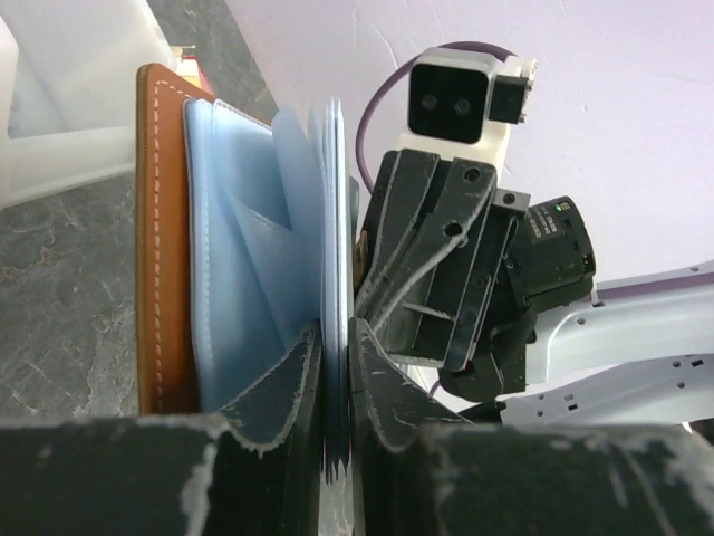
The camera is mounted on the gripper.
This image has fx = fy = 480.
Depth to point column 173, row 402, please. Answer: 115 millimetres
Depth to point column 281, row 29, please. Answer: 646 millimetres
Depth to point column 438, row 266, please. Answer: 240 millimetres
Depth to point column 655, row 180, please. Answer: 665 millimetres
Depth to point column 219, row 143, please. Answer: 130 millimetres
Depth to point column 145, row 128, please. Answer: 115 millimetres
